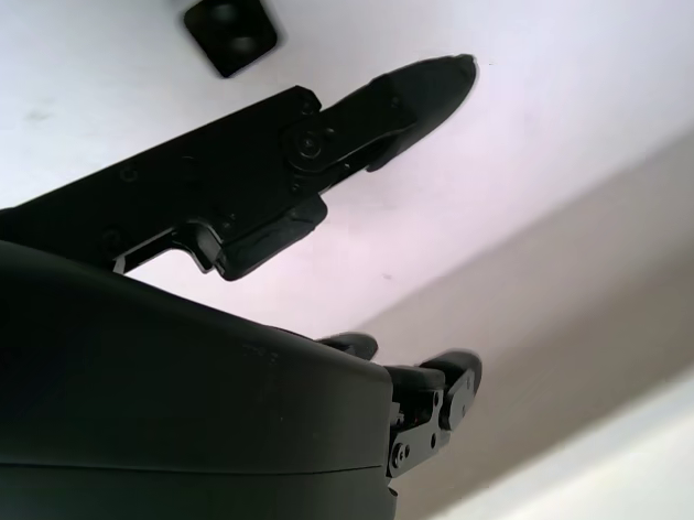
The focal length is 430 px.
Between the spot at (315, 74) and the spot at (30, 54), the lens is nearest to the spot at (30, 54).
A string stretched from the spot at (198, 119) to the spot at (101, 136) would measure 6cm.
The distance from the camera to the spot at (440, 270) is 65cm.
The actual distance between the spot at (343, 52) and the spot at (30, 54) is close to 17cm.
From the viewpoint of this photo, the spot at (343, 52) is 28cm away.
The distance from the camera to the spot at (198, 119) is 27cm.
